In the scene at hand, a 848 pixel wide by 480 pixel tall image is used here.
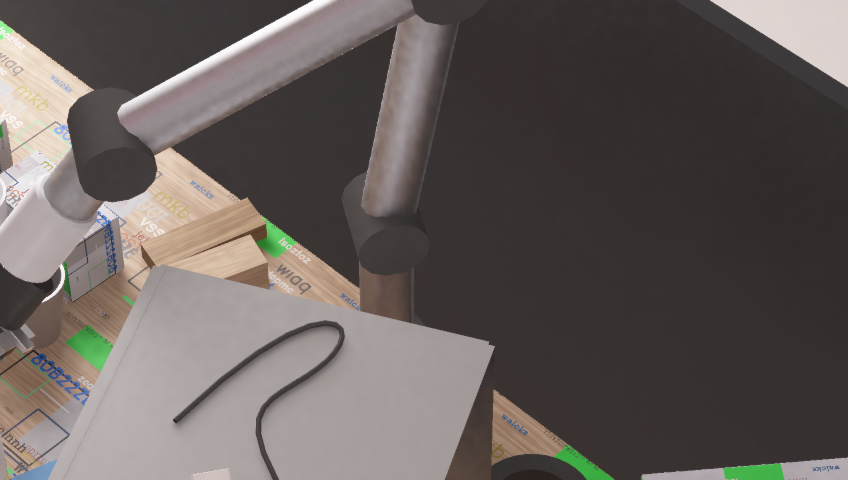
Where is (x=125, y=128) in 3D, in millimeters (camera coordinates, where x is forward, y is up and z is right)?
(2320, 92, -246)

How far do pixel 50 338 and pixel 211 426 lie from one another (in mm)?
508

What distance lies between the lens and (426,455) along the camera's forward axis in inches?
85.39

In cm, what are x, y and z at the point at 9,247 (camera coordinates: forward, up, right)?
(239.1, -0.6, -35.1)

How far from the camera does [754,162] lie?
239.8 centimetres

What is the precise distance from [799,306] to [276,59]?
524 millimetres

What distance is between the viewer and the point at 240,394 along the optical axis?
220.8 cm

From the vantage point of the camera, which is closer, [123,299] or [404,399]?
[404,399]

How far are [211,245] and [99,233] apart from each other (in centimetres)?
11.6

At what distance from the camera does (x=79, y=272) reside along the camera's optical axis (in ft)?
8.790

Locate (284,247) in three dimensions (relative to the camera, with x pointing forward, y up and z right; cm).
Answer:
(274.7, -0.7, -13.6)

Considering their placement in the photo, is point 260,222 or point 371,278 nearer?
point 371,278

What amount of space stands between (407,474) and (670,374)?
23.05 inches

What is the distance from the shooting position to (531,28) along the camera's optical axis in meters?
2.528

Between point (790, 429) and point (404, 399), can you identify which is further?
point (790, 429)

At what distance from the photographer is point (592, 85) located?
2.509 metres

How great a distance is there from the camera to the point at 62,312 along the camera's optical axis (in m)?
2.656

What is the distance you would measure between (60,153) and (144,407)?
68.3cm

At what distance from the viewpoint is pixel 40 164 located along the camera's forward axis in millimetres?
2719

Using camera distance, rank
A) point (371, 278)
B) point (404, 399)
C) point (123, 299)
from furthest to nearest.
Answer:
point (123, 299) > point (371, 278) > point (404, 399)

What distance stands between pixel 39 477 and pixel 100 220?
0.285 m

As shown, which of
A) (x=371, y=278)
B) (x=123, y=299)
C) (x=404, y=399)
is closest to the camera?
(x=404, y=399)

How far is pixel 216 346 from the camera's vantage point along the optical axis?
7.351ft
